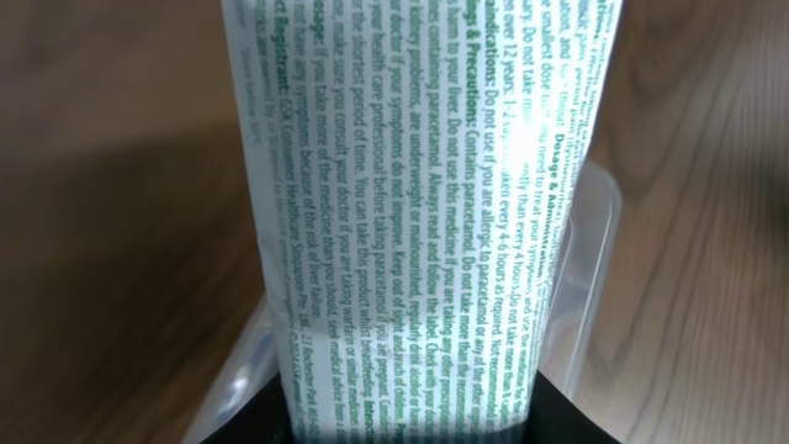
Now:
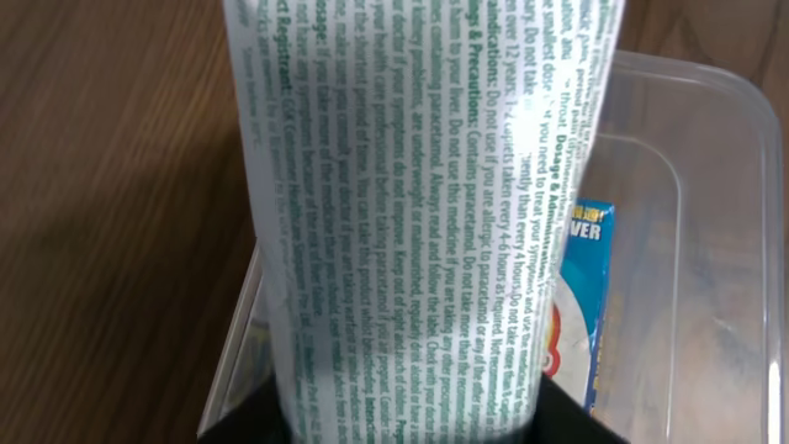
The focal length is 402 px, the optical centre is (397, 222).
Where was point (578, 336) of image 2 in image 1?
hidden
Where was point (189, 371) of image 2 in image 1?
[208, 293]
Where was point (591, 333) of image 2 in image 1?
hidden
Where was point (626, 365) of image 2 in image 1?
hidden
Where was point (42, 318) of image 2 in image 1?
[97, 227]
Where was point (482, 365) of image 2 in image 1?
moved
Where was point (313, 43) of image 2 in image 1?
moved
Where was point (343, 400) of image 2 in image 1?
moved
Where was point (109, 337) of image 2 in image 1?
[149, 253]
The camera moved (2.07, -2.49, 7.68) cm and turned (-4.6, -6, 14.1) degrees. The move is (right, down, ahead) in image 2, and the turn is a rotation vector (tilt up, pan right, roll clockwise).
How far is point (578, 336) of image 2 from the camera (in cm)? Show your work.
Same point in image 1: hidden, so can't triangulate
Depth by eye ≈ 16.6 cm
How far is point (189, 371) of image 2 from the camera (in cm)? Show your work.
Same point in image 1: (208, 293)
Lens distortion: small
With the camera's turn undone = (208, 293) rotated by (4.6, 6, -14.1) degrees = (277, 295)
Parallax in x = 277 − 189 = 88 px
Pixels from centre = 277 − 397 = -120 px
Depth = (focal length × move right − pixels from centre × move ahead) / parallax = (402 × 2.07 − (-120) × 7.68) / 88 = (832.14 − (-921.6)) / 88 = 1753.74 / 88 = 19.9 cm
